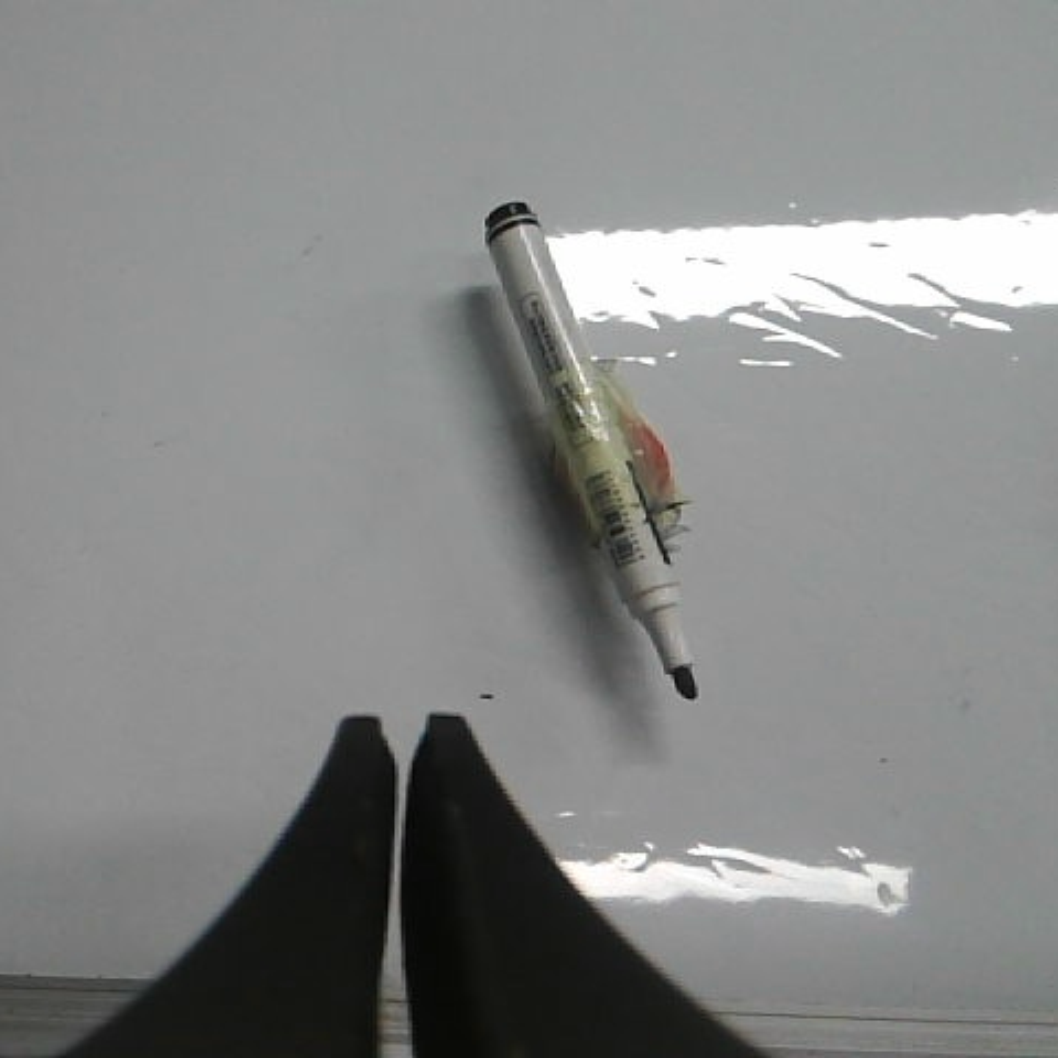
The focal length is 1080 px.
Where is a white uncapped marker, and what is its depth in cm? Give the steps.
Pixel: (591, 455)
Endpoints: (496, 210), (695, 695)
Span in pixels = √((695 − 496)² + (695 − 210)²) = 524 px
Real span ≈ 13.3 cm
Distance = focal length × real span / span in pixels = 1080 × 13.3 / 524 = 27.4 cm
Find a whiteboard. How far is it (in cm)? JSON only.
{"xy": [27, 439], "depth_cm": 29.5}
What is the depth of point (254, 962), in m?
0.07
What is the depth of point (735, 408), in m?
0.30
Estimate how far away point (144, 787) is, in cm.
26.4
